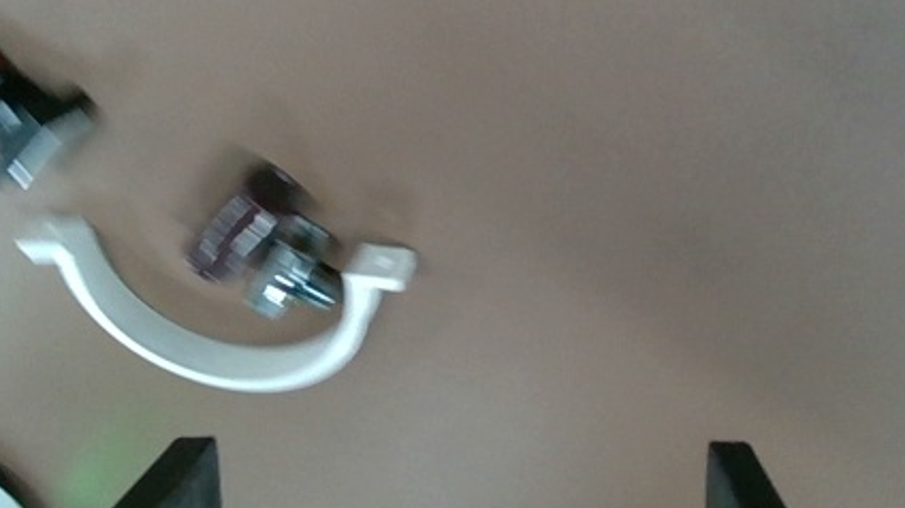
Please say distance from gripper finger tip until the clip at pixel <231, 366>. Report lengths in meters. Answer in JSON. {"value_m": 0.33}
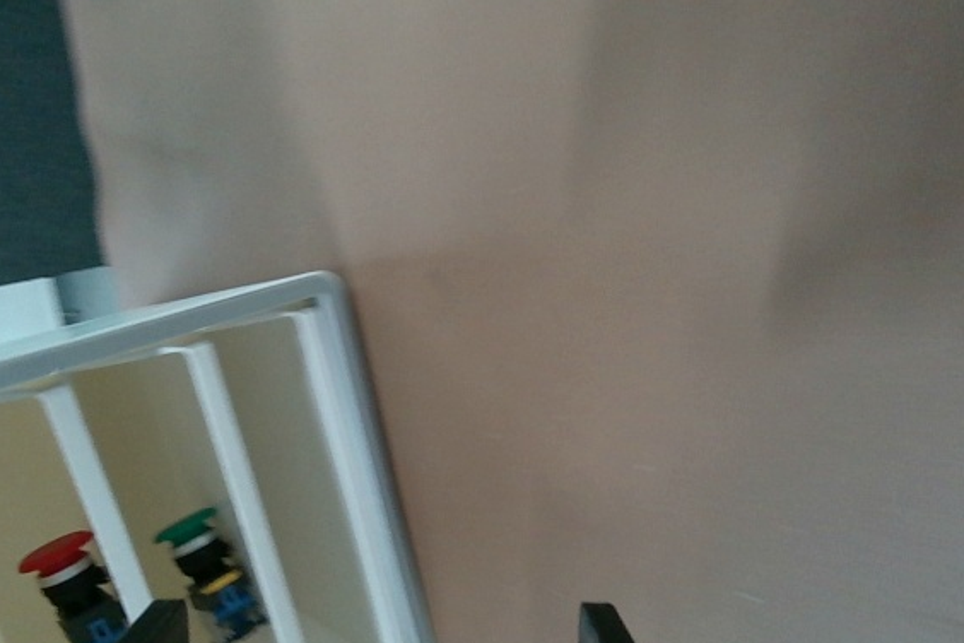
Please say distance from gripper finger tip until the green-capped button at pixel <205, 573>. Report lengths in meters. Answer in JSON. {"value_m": 0.26}
